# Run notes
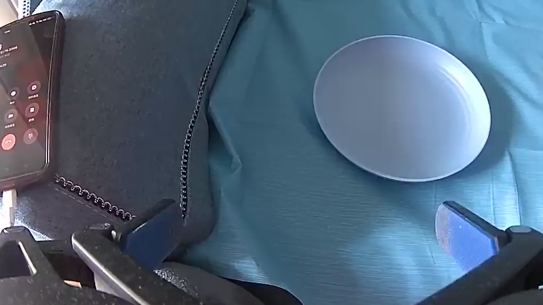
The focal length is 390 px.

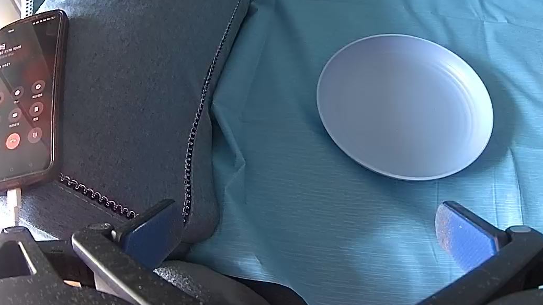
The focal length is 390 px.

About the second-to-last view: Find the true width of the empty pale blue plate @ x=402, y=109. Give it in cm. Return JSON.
{"result_cm": 20.2}

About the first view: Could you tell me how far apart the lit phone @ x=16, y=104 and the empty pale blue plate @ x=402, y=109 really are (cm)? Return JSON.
{"result_cm": 38.3}

